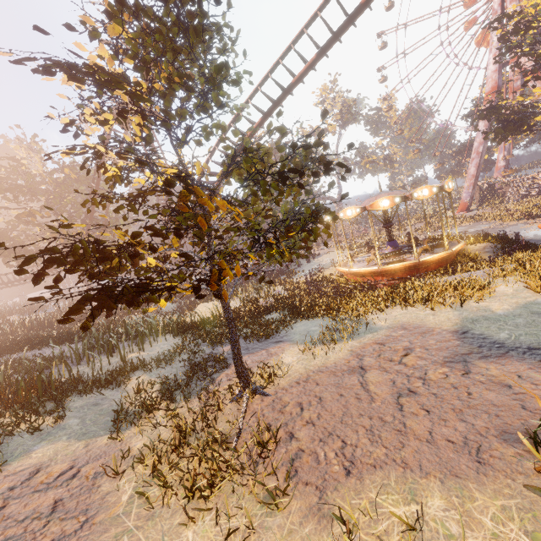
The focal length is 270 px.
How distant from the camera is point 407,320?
321 inches

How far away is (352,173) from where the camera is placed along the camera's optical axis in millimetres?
75250

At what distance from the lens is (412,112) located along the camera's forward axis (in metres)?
72.8

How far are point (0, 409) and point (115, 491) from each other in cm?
611

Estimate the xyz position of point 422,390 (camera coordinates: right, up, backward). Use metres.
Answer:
(2.87, -2.28, -5.12)

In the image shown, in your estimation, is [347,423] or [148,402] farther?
[148,402]

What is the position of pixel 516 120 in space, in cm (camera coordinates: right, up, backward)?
(2234, 1365, -2461)

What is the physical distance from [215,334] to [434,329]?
7.79m

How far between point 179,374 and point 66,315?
217 inches

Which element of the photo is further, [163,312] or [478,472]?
[163,312]

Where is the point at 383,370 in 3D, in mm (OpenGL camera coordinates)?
(2531, -2246, -6066)

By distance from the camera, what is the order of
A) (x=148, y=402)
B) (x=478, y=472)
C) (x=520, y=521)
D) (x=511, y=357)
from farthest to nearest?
(x=148, y=402) → (x=511, y=357) → (x=478, y=472) → (x=520, y=521)

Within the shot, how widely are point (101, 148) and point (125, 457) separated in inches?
215

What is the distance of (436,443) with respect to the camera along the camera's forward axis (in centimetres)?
399

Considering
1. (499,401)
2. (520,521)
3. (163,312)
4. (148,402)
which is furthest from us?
(163,312)

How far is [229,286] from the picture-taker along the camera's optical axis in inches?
1332

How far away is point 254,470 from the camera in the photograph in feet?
14.0

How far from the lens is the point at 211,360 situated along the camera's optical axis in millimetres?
8914

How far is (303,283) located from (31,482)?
1933 cm

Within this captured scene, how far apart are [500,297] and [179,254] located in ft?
30.7

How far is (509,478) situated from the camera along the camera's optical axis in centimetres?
328

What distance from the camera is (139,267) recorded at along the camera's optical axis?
5.06 m

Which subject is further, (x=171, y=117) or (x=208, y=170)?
(x=208, y=170)
